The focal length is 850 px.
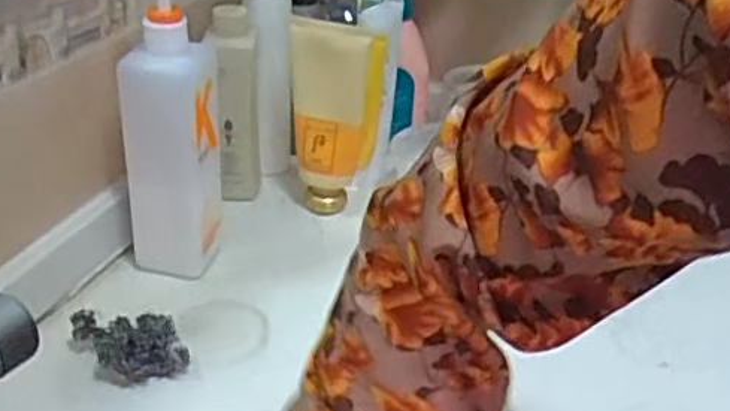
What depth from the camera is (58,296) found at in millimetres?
627

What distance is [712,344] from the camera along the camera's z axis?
63.2cm

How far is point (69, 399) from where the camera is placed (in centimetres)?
56.3

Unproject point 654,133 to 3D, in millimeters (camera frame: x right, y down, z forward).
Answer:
(90, -22, 271)

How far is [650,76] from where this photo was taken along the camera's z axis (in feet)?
0.877

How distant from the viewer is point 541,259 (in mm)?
326

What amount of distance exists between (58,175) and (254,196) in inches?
8.52

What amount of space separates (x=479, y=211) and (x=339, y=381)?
0.106 metres

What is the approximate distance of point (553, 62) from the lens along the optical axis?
0.306m

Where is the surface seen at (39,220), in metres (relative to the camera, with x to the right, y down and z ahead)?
(-0.237, 0.011, 0.609)

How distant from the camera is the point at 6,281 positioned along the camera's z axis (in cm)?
58.1

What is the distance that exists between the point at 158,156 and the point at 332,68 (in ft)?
0.555

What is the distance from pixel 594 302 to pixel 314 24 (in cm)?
41.5

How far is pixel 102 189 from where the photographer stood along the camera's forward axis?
66.7 cm

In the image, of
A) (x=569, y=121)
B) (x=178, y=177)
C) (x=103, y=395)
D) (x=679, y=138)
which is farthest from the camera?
(x=178, y=177)

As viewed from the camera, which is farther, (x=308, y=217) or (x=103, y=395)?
(x=308, y=217)

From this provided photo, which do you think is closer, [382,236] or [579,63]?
[579,63]

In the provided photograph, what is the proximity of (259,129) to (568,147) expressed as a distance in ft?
1.664

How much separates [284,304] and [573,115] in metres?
0.411

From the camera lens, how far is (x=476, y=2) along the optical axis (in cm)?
91.6

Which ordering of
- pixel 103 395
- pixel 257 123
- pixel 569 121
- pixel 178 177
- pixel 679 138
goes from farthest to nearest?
pixel 257 123 > pixel 178 177 > pixel 103 395 > pixel 569 121 > pixel 679 138

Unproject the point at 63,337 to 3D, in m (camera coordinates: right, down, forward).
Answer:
(-0.219, 0.095, 0.608)

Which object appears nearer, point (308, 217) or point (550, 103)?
point (550, 103)
